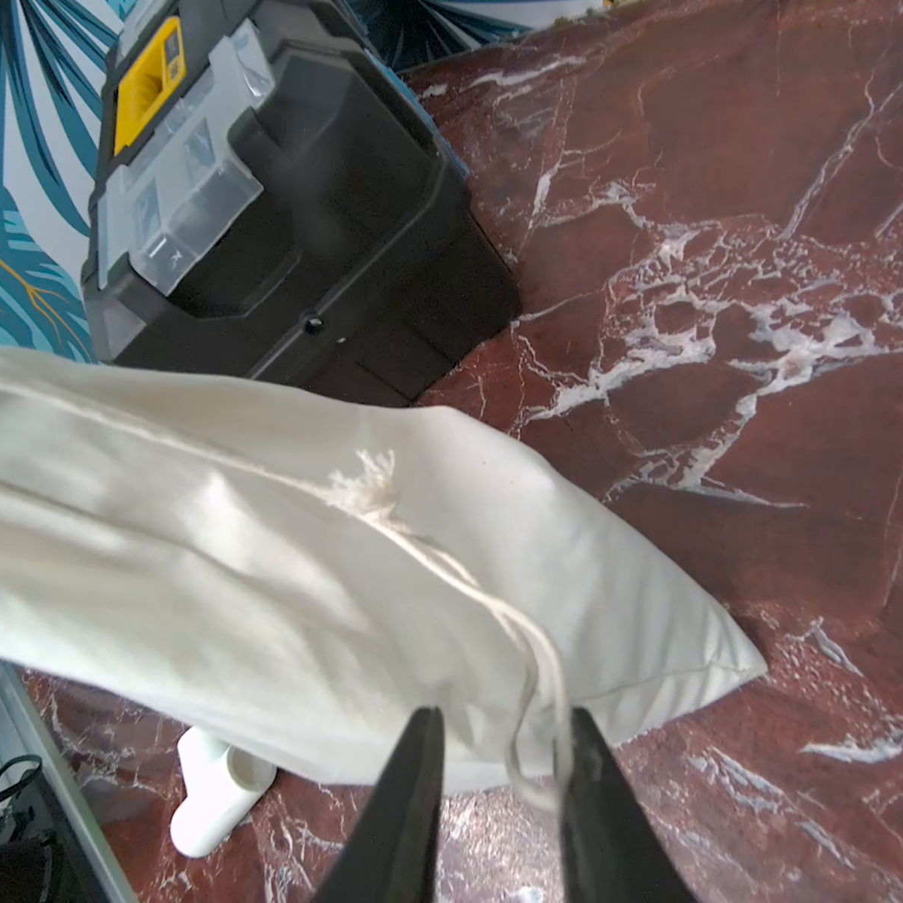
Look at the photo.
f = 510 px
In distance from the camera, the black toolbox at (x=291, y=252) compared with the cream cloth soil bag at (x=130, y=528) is farther.
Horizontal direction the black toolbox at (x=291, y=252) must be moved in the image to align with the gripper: right.
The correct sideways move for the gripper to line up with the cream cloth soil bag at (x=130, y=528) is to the left.
